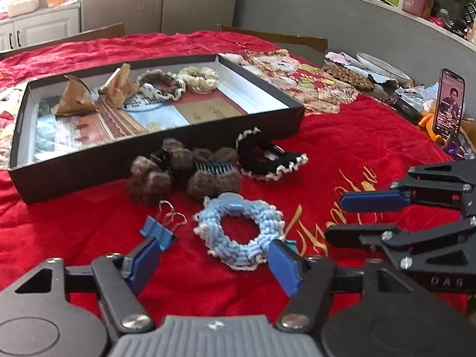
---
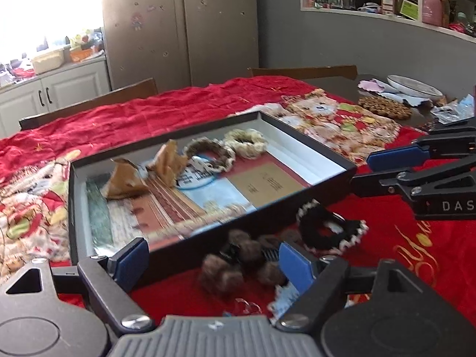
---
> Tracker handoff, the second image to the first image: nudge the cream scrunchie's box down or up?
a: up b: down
a
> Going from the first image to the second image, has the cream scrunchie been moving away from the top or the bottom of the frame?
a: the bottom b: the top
b
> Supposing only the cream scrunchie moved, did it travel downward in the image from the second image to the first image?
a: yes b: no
b
